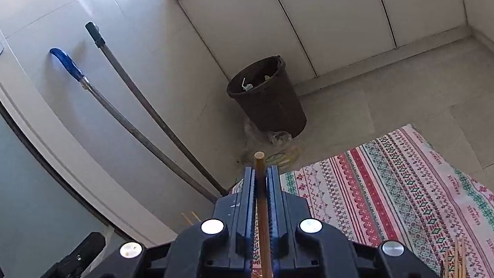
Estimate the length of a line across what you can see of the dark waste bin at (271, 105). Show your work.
Real span: about 21.6 cm
Edges: (244, 111), (295, 91)
Span in pixels = sqrt((295 - 244)^2 + (111 - 91)^2) = 55 px
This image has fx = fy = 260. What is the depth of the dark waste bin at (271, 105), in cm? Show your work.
Depth = focal length * real span / span in pixels = 260 * 21.6 / 55 = 102.1 cm
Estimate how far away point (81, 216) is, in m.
0.371
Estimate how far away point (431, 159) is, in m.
0.401
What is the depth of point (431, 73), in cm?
93.9
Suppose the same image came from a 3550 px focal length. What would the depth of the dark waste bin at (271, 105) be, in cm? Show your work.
Depth = focal length * real span / span in pixels = 3550 * 21.6 / 55 = 1394.2 cm
